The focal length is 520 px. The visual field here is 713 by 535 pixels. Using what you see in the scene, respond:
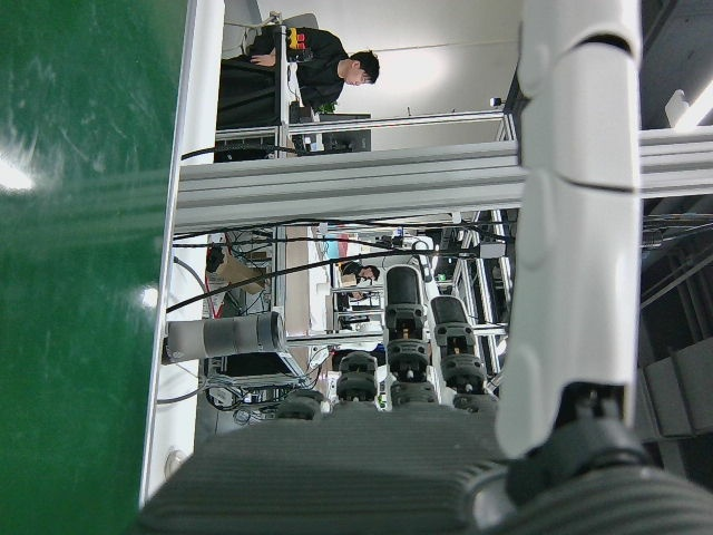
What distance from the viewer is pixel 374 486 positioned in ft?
0.27

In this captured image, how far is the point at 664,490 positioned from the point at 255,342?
943 mm

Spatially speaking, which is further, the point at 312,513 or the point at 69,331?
the point at 69,331

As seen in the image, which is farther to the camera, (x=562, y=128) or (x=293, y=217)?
(x=293, y=217)

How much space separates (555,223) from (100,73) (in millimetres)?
249

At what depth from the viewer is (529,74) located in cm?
8.5

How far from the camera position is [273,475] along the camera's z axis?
0.09 metres

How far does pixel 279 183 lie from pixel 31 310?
1.077 ft

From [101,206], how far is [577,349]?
0.24m

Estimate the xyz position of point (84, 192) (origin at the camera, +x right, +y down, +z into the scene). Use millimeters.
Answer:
(-123, -35, 231)

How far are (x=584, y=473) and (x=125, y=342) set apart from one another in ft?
0.81

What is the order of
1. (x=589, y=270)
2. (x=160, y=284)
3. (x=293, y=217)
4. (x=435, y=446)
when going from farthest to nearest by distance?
(x=293, y=217) > (x=160, y=284) > (x=435, y=446) > (x=589, y=270)

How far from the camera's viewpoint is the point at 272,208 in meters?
0.50

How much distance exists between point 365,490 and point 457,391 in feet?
0.44

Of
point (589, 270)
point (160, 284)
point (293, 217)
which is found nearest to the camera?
point (589, 270)

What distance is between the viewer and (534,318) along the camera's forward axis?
3.05 inches

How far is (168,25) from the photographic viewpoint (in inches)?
14.11

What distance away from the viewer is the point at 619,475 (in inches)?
2.62

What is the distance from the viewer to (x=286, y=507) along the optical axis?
3.10 inches

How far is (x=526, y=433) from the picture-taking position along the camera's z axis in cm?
7.9

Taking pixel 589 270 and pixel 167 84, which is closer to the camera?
pixel 589 270

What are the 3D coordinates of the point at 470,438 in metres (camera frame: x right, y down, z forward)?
(0.021, 0.031, 0.096)

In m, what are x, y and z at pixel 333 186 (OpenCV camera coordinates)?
(-0.023, -0.081, 0.496)
